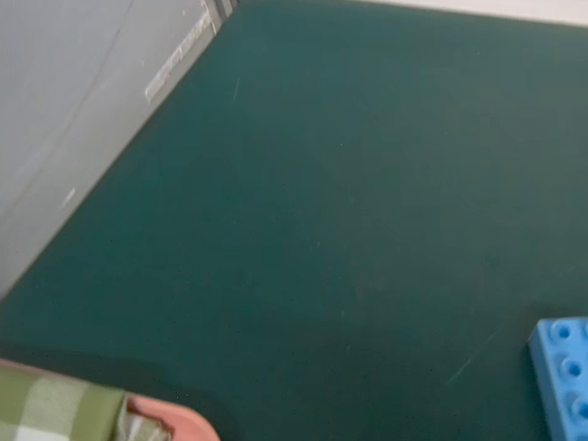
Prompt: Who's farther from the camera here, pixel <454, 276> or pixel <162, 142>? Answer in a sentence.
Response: Checking pixel <454, 276> against pixel <162, 142>, the farther from the camera turns out to be pixel <162, 142>.

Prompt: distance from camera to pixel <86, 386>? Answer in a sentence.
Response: The z-distance from the camera to pixel <86, 386> is 8.2 inches.

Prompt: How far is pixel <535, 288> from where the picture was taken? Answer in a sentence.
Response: The distance between the lens and pixel <535, 288> is 7.9 inches.

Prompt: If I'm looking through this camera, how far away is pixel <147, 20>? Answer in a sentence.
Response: Along the camera's viewing axis, pixel <147, 20> is 16.4 inches out.

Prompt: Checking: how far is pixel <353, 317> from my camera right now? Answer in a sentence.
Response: Measured from the camera, pixel <353, 317> is 8.5 inches away.

